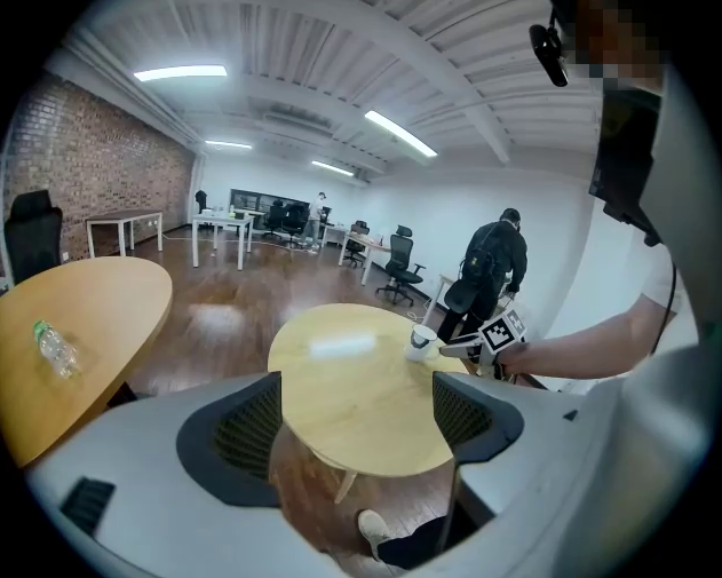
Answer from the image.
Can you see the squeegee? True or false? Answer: false
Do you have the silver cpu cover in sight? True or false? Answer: false
